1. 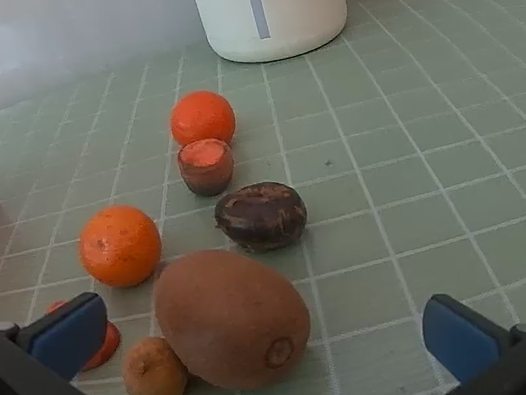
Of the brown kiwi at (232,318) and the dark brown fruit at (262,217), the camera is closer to the brown kiwi.
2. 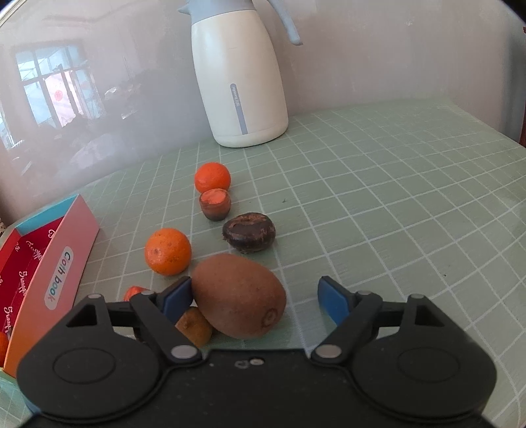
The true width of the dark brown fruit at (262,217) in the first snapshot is 3.9 centimetres.
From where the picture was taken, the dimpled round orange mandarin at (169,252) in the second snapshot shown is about 17.5 centimetres away.
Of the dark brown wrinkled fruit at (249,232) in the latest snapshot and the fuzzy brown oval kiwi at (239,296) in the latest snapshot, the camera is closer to the fuzzy brown oval kiwi.
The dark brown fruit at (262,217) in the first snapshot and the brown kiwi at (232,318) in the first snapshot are 6.5 centimetres apart.
